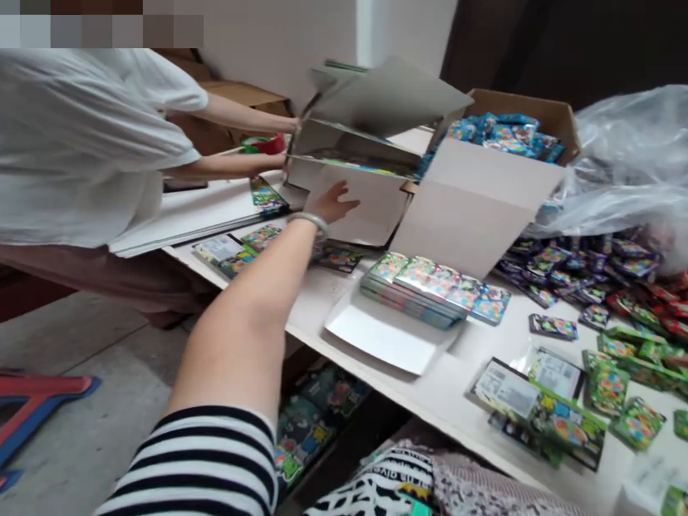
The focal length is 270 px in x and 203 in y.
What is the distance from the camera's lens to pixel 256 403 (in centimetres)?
21.9

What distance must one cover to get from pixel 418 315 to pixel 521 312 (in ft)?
0.718

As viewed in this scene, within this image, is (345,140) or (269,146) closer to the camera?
(345,140)

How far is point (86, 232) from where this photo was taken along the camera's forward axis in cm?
61.1

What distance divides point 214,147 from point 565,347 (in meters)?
1.731

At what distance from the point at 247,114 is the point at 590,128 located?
85.1cm

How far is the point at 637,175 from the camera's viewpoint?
429mm

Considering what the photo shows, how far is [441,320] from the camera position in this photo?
1.481 ft

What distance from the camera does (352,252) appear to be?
2.005ft

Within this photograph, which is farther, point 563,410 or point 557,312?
point 557,312

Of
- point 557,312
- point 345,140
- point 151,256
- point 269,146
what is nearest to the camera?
point 557,312

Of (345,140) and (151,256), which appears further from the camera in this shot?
(151,256)

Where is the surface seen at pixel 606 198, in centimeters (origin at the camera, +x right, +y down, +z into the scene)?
(48.8, -14.4, 41.7)

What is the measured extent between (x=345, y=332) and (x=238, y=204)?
1.613ft

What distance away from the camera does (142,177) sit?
23.19 inches

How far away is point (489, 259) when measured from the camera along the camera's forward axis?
40.7 cm

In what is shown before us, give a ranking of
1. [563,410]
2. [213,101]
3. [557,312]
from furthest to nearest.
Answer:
[213,101]
[557,312]
[563,410]

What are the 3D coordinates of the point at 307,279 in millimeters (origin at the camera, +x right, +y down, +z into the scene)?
(-71, 60, 587)

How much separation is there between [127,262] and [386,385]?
0.674m

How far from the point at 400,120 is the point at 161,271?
756 millimetres

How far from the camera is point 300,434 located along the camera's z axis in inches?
30.09

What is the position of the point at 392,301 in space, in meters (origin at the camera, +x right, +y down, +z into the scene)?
(0.094, 0.108, 0.494)

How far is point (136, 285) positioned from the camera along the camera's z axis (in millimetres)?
821
